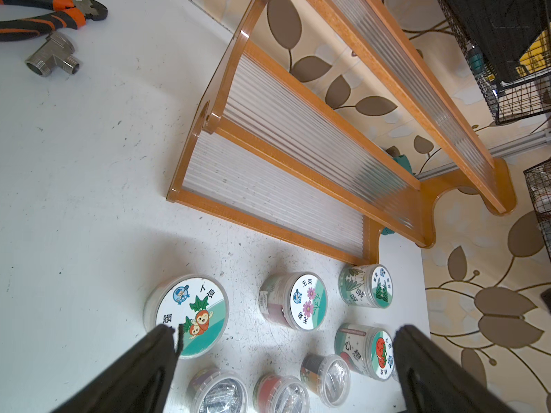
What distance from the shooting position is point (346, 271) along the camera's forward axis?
0.52 metres

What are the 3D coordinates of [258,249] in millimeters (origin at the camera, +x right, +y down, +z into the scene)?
(-30, 74, 429)

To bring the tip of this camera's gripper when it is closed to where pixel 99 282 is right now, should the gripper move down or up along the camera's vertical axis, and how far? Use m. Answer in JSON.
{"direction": "down", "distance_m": 0.037}

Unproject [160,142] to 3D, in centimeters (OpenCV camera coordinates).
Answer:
(-17.9, -9.4, 37.3)

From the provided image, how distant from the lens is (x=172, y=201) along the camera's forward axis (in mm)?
347

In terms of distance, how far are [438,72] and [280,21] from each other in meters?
0.40

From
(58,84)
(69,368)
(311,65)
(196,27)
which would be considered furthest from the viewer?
(311,65)

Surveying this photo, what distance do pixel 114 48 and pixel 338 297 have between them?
59.0cm

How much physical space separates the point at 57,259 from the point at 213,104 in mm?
246

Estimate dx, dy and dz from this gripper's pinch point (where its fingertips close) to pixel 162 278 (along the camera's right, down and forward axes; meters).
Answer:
(-0.162, 0.044, 0.235)

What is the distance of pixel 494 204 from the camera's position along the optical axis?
36.6 cm

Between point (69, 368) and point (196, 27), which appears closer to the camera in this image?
point (69, 368)

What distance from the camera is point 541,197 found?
0.54 metres

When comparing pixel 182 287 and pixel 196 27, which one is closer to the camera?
pixel 182 287

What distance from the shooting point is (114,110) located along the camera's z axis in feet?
1.14

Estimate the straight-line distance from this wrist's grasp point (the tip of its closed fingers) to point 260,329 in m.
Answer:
0.34

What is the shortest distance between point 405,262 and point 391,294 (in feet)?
0.88

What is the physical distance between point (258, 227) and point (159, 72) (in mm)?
297

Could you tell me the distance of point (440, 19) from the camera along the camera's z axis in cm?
45.4

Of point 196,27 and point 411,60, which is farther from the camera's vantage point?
point 196,27

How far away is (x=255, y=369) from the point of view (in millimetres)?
377

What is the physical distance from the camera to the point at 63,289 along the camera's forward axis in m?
0.28

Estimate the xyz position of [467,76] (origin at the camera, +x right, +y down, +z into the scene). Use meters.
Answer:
(0.474, -0.301, 0.545)

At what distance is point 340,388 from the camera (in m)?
0.39

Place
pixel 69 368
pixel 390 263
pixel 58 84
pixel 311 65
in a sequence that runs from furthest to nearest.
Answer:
pixel 390 263 > pixel 311 65 > pixel 58 84 > pixel 69 368

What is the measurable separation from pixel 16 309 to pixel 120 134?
222mm

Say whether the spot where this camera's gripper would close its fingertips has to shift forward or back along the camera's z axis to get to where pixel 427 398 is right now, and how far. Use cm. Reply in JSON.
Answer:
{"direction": "back", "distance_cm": 2.0}
